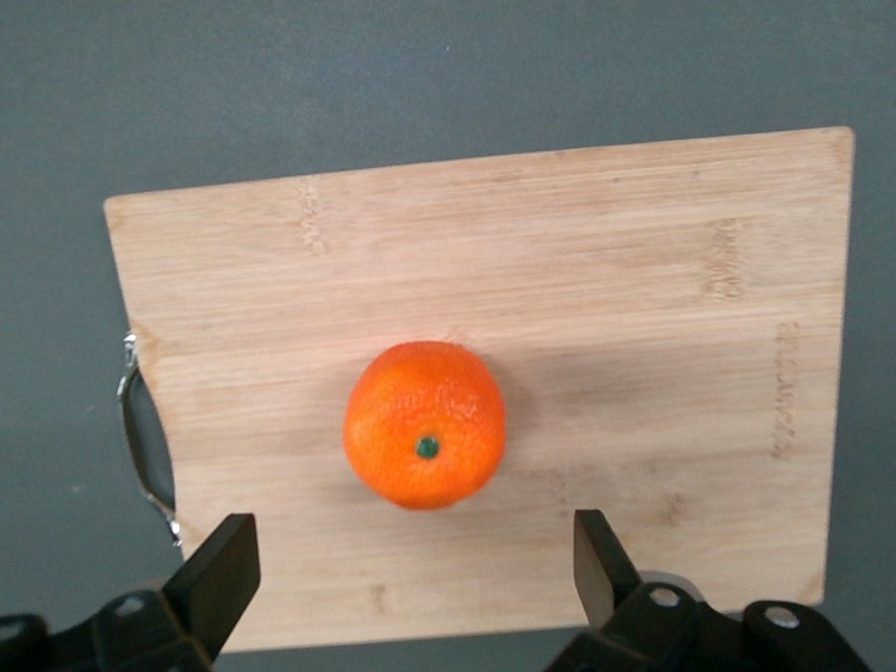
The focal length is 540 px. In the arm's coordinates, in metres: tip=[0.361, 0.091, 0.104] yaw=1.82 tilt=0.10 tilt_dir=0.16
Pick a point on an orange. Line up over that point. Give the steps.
Orange: at (424, 424)
Where the gripper would land: (426, 480)
Error right in the image ≈ 0.000 m
Error up in the image ≈ 0.023 m
Image right, in the arm's axes = (cos(yaw), sin(yaw)) = (cos(1.82), sin(1.82)) = (-0.247, 0.969)
Image up, in the arm's axes = (-sin(yaw), cos(yaw)) = (-0.969, -0.247)
Move = error right × image right + error up × image up = 0.000 × (-0.247, 0.969) + 0.023 × (-0.969, -0.247) = (-0.022, -0.006) m
Goal = tip + move = (0.361, 0.091) + (-0.022, -0.006) = (0.339, 0.085) m
Distance to move = √((-0.022)² + (-0.006)²) = 0.023 m
Already lined up (within 0.02 m)? 0.023 ≥ 0.02, so no
